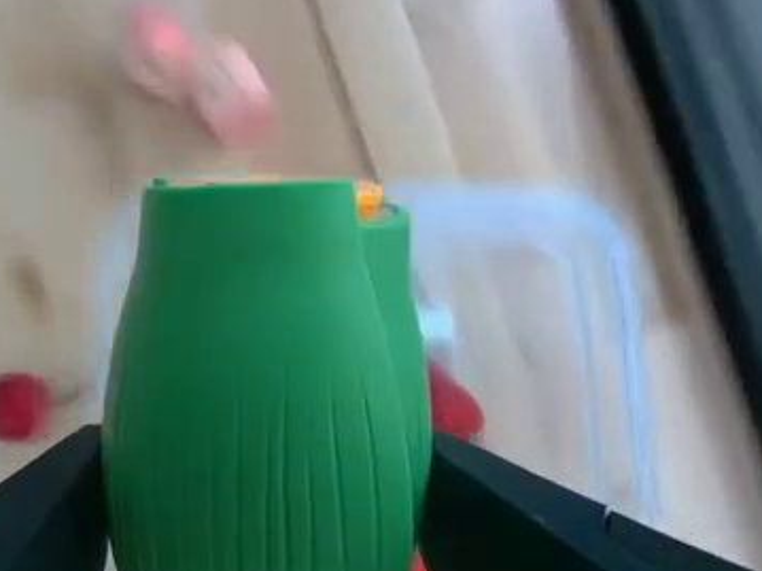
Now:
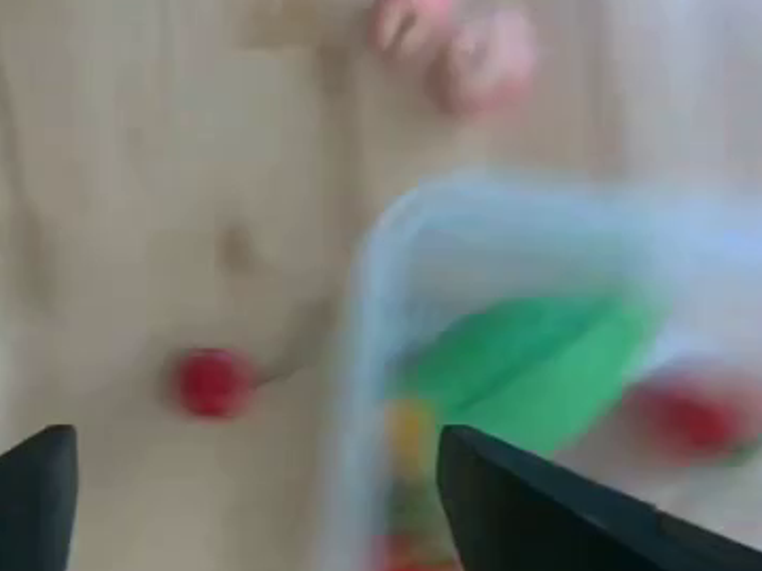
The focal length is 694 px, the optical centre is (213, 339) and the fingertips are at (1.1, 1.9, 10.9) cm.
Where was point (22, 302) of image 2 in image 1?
out of view
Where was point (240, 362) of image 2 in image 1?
[42, 384]
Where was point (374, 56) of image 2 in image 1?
[135, 98]
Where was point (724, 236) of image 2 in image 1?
[466, 221]
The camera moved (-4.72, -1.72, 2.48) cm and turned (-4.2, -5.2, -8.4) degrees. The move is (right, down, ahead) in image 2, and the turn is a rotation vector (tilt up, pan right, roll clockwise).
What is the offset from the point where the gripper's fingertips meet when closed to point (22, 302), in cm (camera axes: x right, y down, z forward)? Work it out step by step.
Same point in image 1: out of view, so can't triangulate
Depth by eye ≈ 22.6 cm
Right of the camera = (x - centre x) * depth / focal length = (22 - 213) * 22.6 / 694 = -6.2 cm
Down from the camera = (y - centre y) * depth / focal length = (302 - 339) * 22.6 / 694 = -1.2 cm
Offset = (right, down, depth) - fingertips = (-6.2, -1.2, 22.6) - (1.1, 1.9, 10.9) = (-7.3, -3.1, 11.7) cm
Would the fingertips close on that exact spot? no
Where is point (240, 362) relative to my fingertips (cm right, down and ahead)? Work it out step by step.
Same point in image 1: (42, 384)
Lens distortion: small
Without the rotation = (42, 384) rotated by (4.2, 5.2, 8.4) degrees = (107, 312)
Disparity in x = 107 - 240 = -133 px
Pixels from centre = 107 - 213 = -106 px
Depth = (focal length * move right - pixels from centre * move ahead) / disparity = (694 * (-4.72) - (-106) * 2.48) / (-133) = (-3275.68 - (-262.88)) / (-133) = -3012.8 / (-133) = 22.7 cm
Right of the camera = (x - centre x) * depth / focal length = (240 - 213) * 22.7 / 694 = 0.9 cm
Down from the camera = (y - centre y) * depth / focal length = (362 - 339) * 22.7 / 694 = 0.8 cm
Offset = (right, down, depth) - fingertips = (0.9, 0.8, 22.7) - (1.1, 1.9, 10.9) = (-0.2, -1.1, 11.8) cm
Would the fingertips close on that exact spot? no
